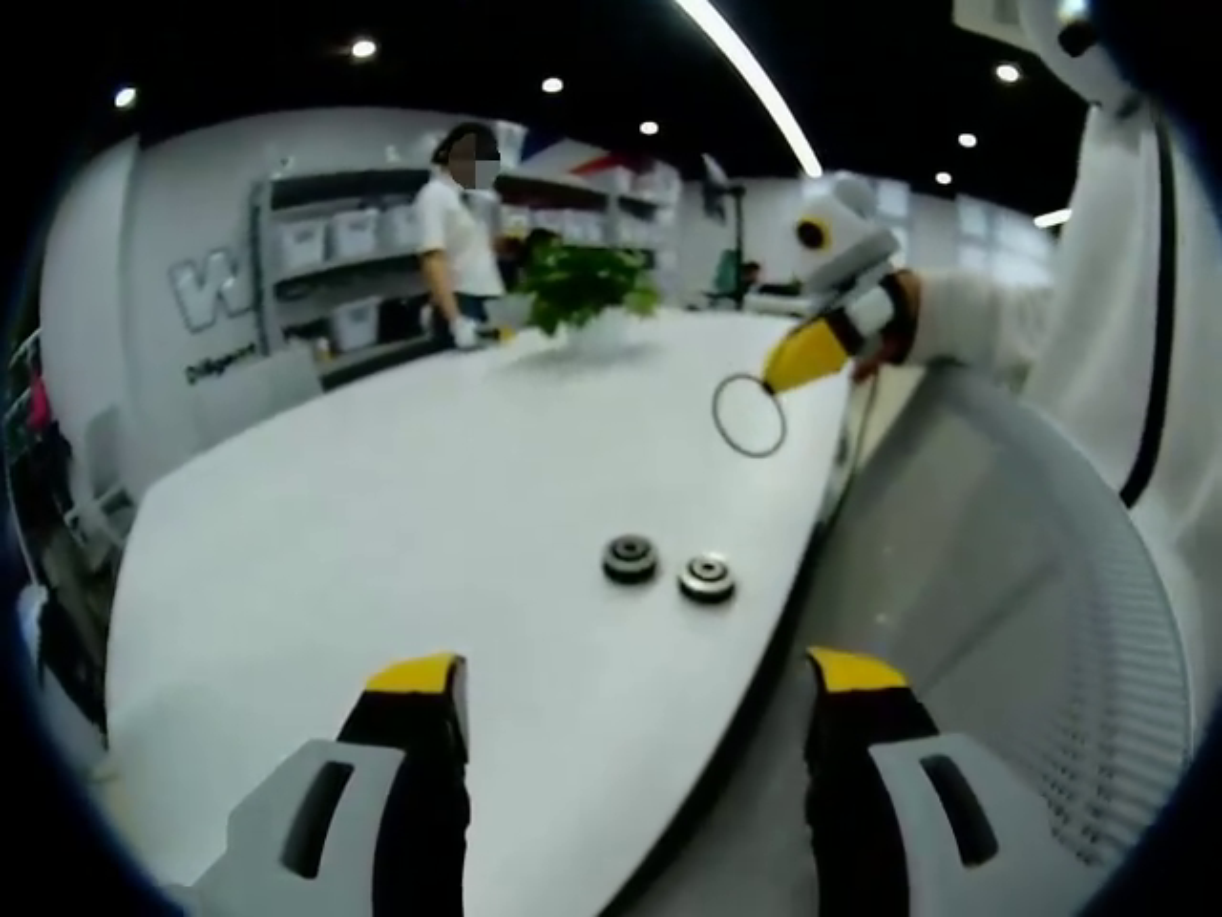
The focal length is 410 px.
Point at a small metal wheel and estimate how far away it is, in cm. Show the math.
Pixel: (631, 558)
Opposite edges: (602, 559), (657, 559)
Size in the image = 657 − 602 = 55 px
Physical size ≈ 4.2 cm
Distance from the camera = focal length × physical size / size in the image = 410 × 4.2 / 55 = 31.3 cm
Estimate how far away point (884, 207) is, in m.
3.430
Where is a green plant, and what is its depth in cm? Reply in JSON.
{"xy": [575, 281], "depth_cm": 84.5}
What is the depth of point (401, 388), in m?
0.845
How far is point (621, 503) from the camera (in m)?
0.402
